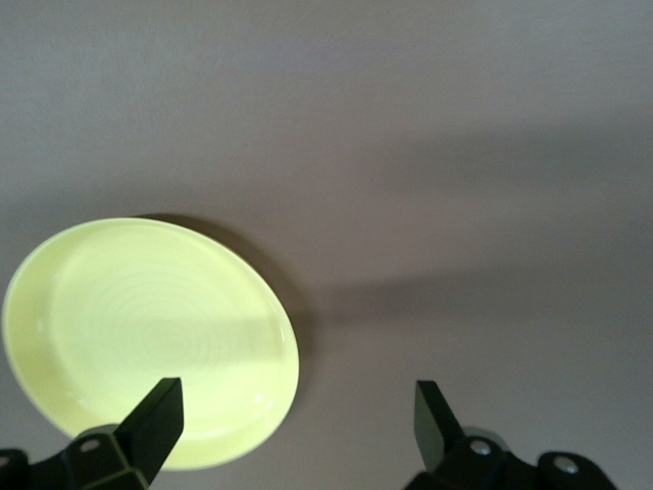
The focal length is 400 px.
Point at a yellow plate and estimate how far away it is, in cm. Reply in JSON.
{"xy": [148, 337], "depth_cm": 26.2}
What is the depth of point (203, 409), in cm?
27.9
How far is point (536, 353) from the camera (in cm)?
26.0
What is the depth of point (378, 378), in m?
0.270
